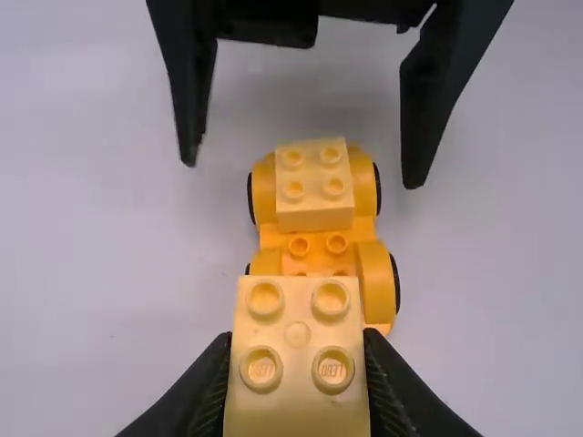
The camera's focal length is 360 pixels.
The camera sees the top block near <314, 190> at a depth of 14.8 cm.
Depth comparison of point <314, 110> and the loose block near <298, 365>: the farther is point <314, 110>.
As the crow flies, the top block near <314, 190> to the loose block near <298, 365> is 7.9 cm.
Seen from the camera, point <178, 334> lies at a depth of 16.2 cm.
The camera is separated from point <327, 268> by 14.7 cm.
